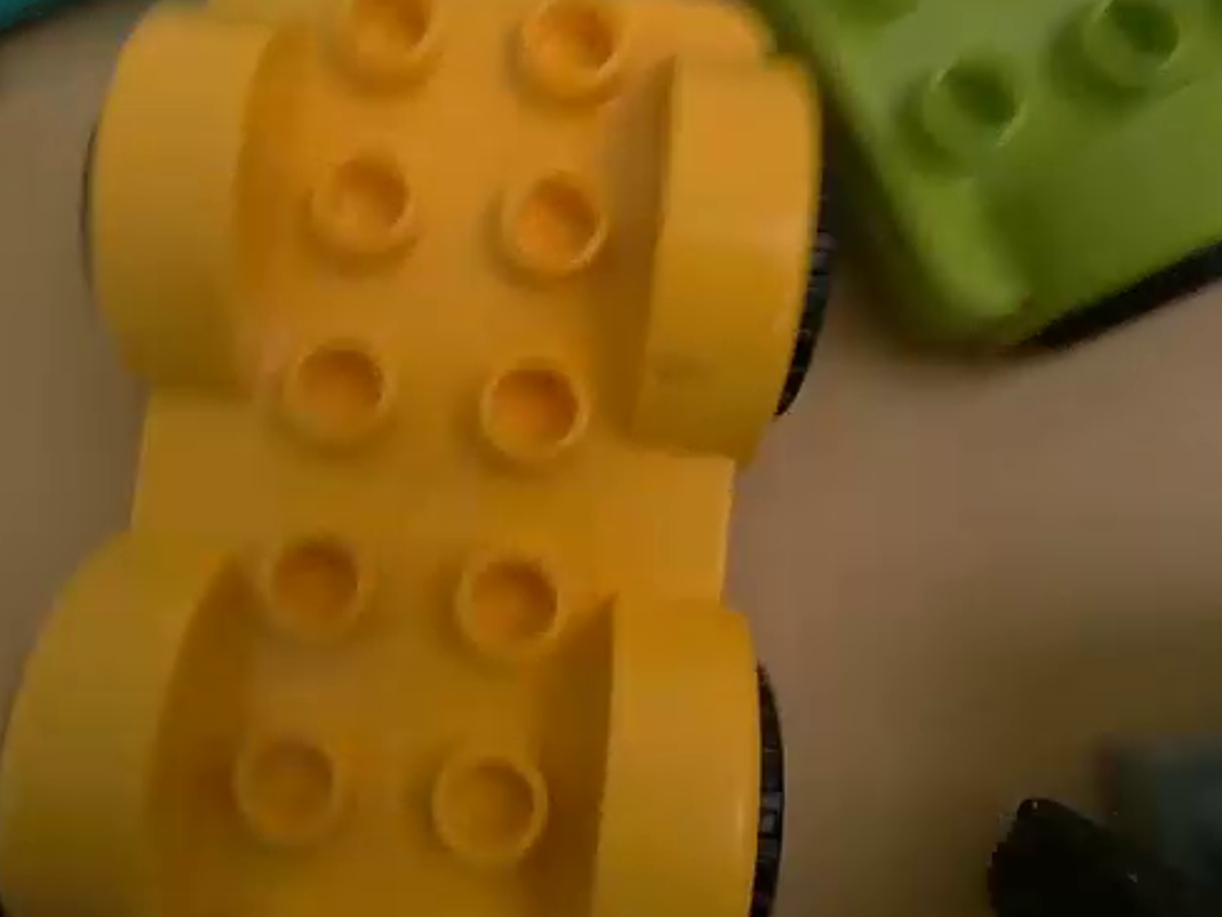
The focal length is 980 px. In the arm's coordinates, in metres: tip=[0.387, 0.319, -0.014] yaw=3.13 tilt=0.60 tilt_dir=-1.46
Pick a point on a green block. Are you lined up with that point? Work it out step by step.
Green block: pixel (1070, 78)
Going straight down, the gripper lands at: (543, 855)
Offset right in the picture ≈ 0.050 m
Offset up in the picture ≈ 0.072 m
Picture right, in the arm's axes = (cos(yaw), sin(yaw)) = (cos(3.13), sin(3.13)) = (-1.000, 0.012)
Picture up, in the arm's axes = (-sin(yaw), cos(yaw)) = (-0.012, -1.000)
Move = offset right · picture right + offset up · picture up = 0.050 · (-1.000, 0.012) + 0.072 · (-0.012, -1.000) = (-0.051, -0.071) m
Target = tip + move = (0.387, 0.319) + (-0.051, -0.071) = (0.336, 0.248) m
Distance to move = √((-0.051)² + (-0.071)²) = 0.087 m
Lined up (within 0.02 m)? 0.087 ≥ 0.02, so no
